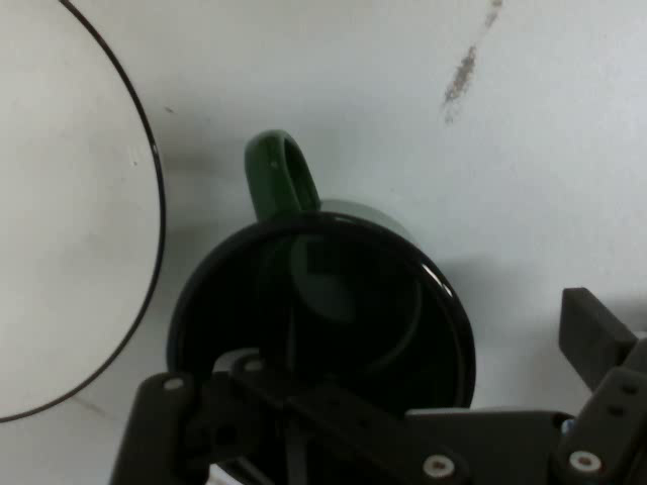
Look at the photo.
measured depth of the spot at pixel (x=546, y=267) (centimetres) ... 24.3
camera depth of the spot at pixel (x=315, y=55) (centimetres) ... 23.3
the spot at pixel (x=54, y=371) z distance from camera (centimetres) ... 26.6
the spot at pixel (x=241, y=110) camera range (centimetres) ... 24.0
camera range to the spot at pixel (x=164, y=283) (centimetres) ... 25.7
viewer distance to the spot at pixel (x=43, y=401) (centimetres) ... 27.0
